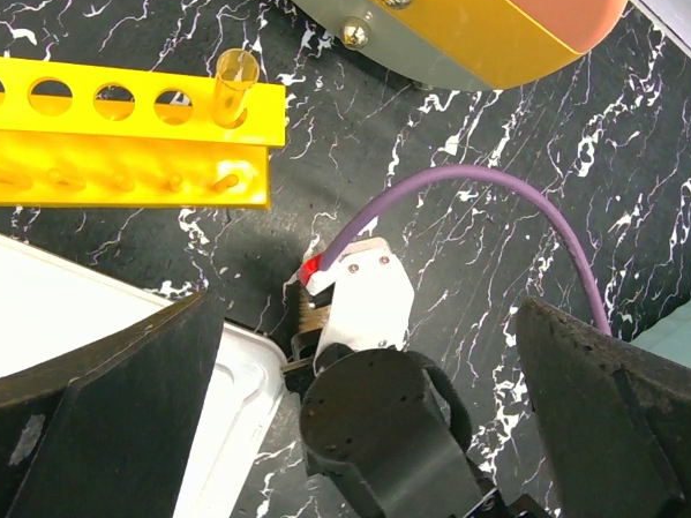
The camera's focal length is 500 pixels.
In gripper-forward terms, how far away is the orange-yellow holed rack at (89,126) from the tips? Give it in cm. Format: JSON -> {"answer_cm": 14.8}
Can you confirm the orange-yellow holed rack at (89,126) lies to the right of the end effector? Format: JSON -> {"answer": false}
